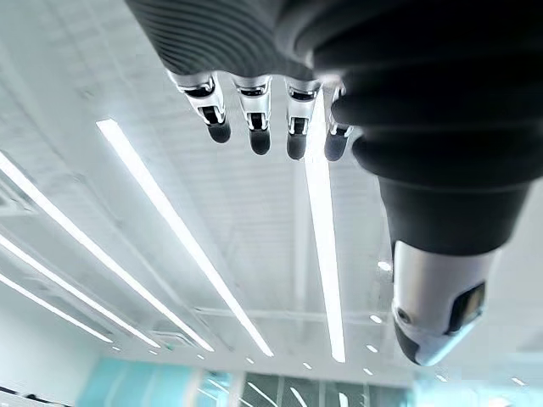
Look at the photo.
Operator: What's the range from the camera to point (230, 33)?
Options: 7.6 centimeters | 11.6 centimeters | 17.8 centimeters | 27.3 centimeters
Robot: 7.6 centimeters
Operator: What's the camera depth reading for point (165, 26)?
Options: 4.5 centimeters | 8.2 centimeters
Robot: 8.2 centimeters
Operator: Is the distance from the camera to point (225, 69) smaller than the distance from the camera to point (282, 49)?
Options: No | Yes
Robot: No
Operator: Does the gap between the lens and point (290, 111) exceed 34 centimeters?
Options: Yes | No
Robot: No
Operator: Where along the depth axis is point (366, 158), counting from the camera?
Options: 3.1 centimeters | 6.9 centimeters
Robot: 6.9 centimeters
Operator: How far is it from point (230, 33) over to point (225, 69)? In cm, please.
Robot: 1.9 centimeters
